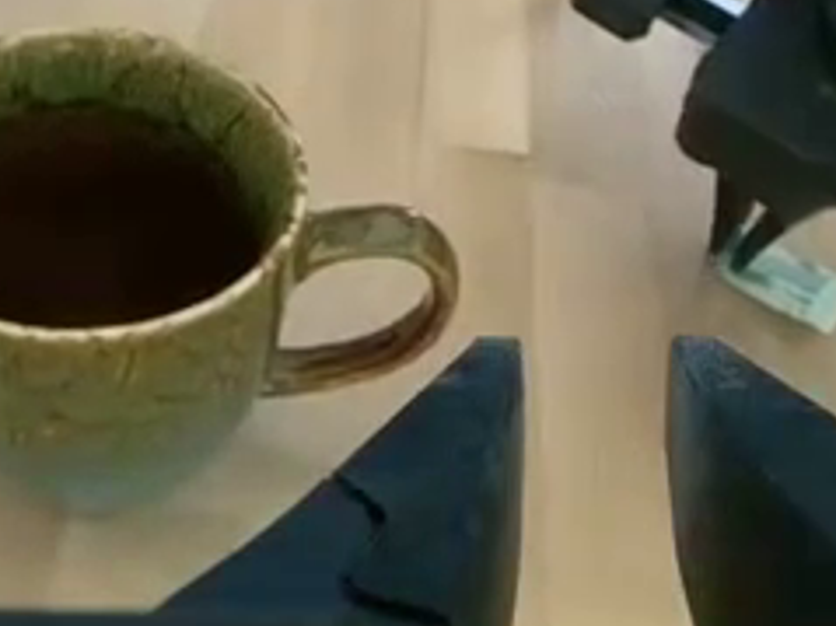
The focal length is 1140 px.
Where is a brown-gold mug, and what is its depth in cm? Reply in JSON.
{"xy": [92, 407], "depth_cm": 24.9}
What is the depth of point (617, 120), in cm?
48.9
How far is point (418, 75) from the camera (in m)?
0.485
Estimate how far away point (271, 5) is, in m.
0.497
